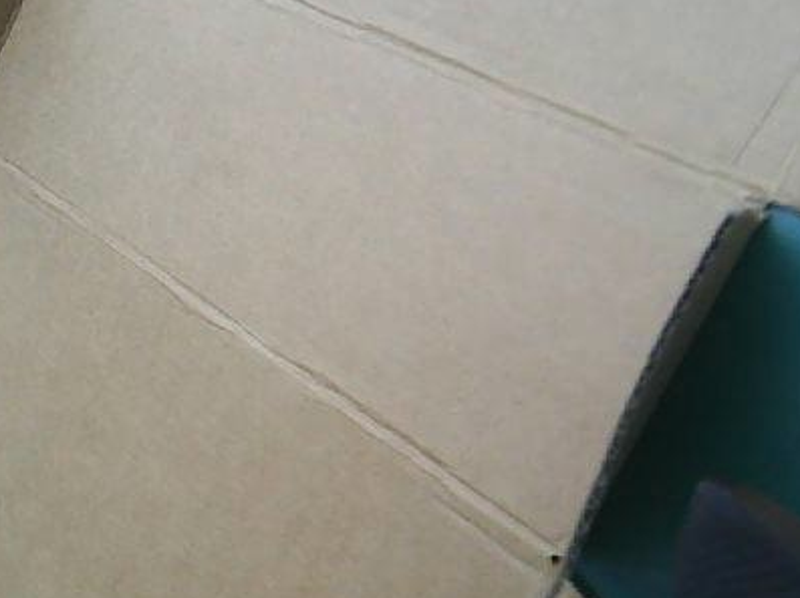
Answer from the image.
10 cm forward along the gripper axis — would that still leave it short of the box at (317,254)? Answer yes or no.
yes
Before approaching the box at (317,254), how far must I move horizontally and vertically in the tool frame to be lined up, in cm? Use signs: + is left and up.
[-0.5, -2.2]
